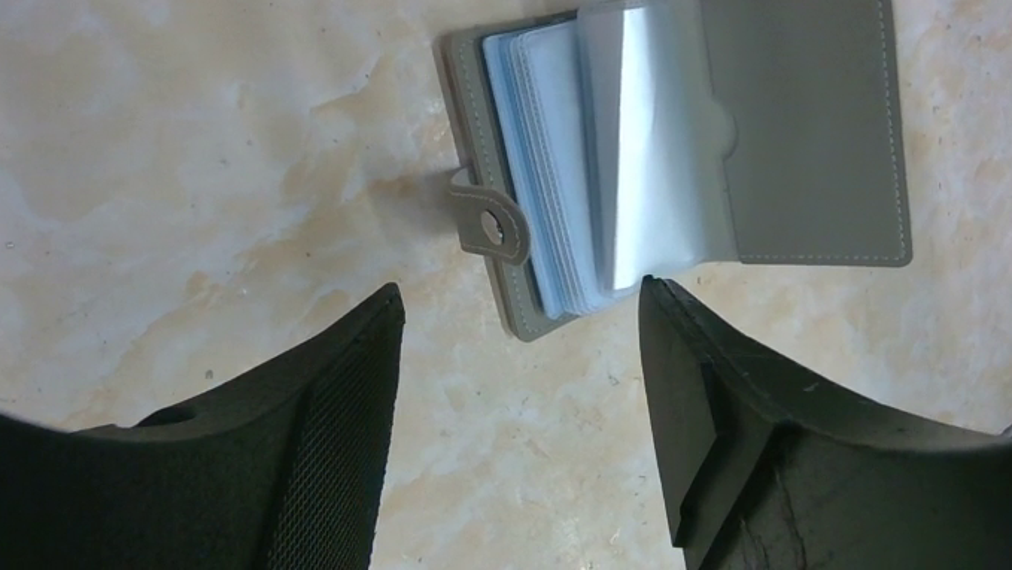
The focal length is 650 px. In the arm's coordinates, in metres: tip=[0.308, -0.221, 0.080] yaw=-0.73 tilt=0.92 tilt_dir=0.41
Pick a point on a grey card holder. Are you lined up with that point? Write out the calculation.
Grey card holder: at (750, 170)
Where the gripper would land if lowered straight down: (433, 261)
Gap right in the picture ≈ 0.111 m
Gap up in the picture ≈ 0.029 m
Picture right, in the arm's axes = (cos(yaw), sin(yaw)) = (cos(-0.73), sin(-0.73)) = (0.745, -0.667)
Picture up, in the arm's axes = (-sin(yaw), cos(yaw)) = (0.667, 0.745)
Move = gap right × picture right + gap up × picture up = 0.111 × (0.745, -0.667) + 0.029 × (0.667, 0.745) = (0.102, -0.052) m
New position = tip + move = (0.308, -0.221) + (0.102, -0.052) = (0.410, -0.273) m
Length of the move = √(0.102² + (-0.052)²) = 0.114 m
Lined up (within 0.02 m)? 0.114 ≥ 0.02, so no
